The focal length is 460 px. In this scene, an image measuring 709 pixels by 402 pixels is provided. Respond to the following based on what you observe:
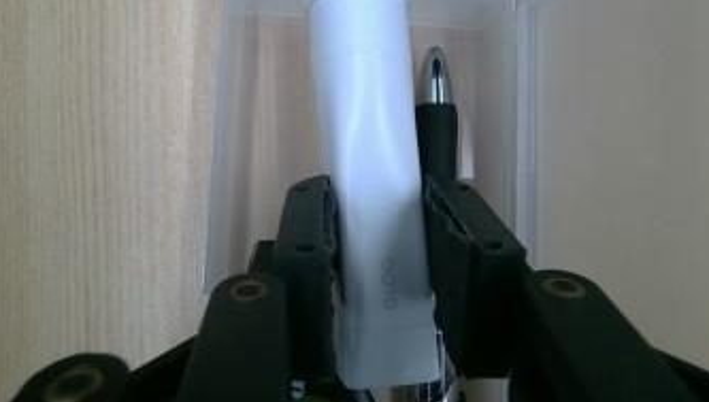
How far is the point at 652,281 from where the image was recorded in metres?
0.135

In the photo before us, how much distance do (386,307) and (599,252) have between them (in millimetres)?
76

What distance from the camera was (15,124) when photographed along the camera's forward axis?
11.8 centimetres

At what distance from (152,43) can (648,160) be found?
14.4cm

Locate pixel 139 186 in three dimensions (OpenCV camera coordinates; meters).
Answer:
(-0.057, -0.004, 0.121)

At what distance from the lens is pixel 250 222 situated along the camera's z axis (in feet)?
0.405

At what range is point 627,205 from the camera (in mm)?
135

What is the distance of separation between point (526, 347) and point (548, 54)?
3.72 inches

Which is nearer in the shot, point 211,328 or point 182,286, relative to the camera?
point 211,328

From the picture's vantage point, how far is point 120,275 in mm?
120

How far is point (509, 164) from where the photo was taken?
0.430 ft

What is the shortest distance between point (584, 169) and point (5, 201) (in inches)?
6.23

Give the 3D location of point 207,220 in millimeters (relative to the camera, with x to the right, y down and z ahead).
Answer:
(-39, 5, 122)

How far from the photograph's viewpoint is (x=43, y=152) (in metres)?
0.118

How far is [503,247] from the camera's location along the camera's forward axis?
0.072 metres

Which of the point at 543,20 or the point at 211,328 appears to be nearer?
the point at 211,328

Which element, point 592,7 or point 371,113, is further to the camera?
point 592,7

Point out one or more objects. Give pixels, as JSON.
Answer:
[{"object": "white squeeze tube", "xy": [363, 86]}]
